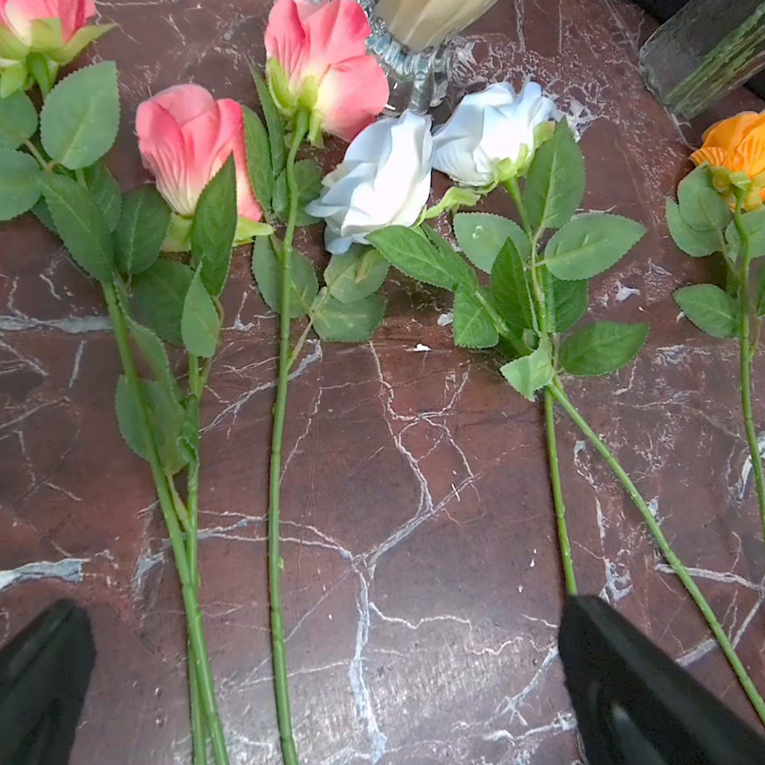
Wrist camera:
<question>how far do the fingers have to go forward to get to the orange rose stem @ (299, 134)
Measure in cm.</question>
<answer>Approx. 24.5cm.</answer>
<question>left or right for the white rose @ (378, 186)</question>
<answer>Right, no doubt.</answer>
<question>From the jaws, how far left or right is the orange rose stem @ (299, 134)? Measure in cm.</question>
<answer>My estimate is 1.5cm left.</answer>
<question>How far must the end effector move forward until its tips are level with the white rose @ (378, 186)? Measure in cm.</question>
<answer>About 19.2cm.</answer>
